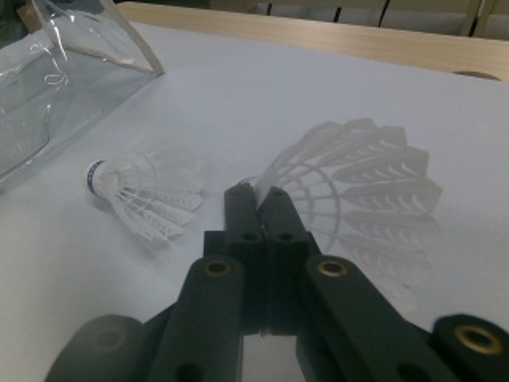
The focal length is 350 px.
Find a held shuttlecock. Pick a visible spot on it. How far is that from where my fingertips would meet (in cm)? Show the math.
Where the fingertips would meet: at (249, 216), depth ≈ 11.2 cm
Held shuttlecock: at (353, 198), depth ≈ 14.1 cm
Forward = object depth - fingertip depth = 14.1 - 11.2 = 2.9 cm
Right of the fingertips ≈ 4.5 cm
Down from the fingertips ≈ -0.5 cm
Total distance = √(forward² + right² + down²) = √(2.9² + 4.5² + (-0.5)²) = 5.4 cm
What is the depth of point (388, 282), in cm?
12.8
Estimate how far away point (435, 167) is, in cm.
20.5
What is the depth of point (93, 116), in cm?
31.3
